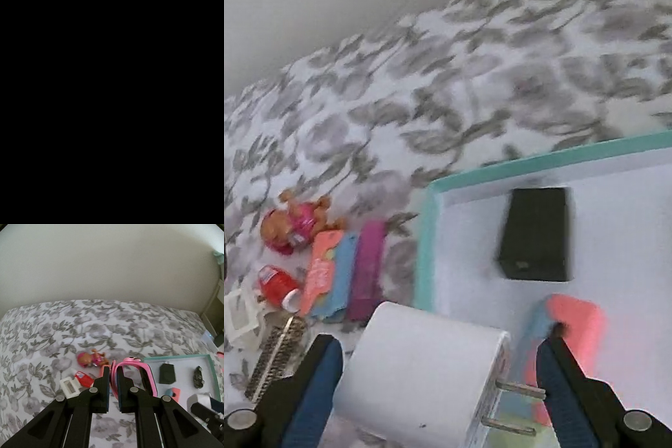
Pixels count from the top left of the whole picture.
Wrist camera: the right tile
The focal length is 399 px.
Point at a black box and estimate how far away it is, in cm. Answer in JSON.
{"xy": [538, 234], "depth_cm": 22.2}
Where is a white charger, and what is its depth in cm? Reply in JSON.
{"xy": [422, 383], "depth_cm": 10.2}
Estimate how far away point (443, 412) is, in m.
0.097
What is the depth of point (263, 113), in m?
0.501
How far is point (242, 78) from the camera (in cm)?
59.7
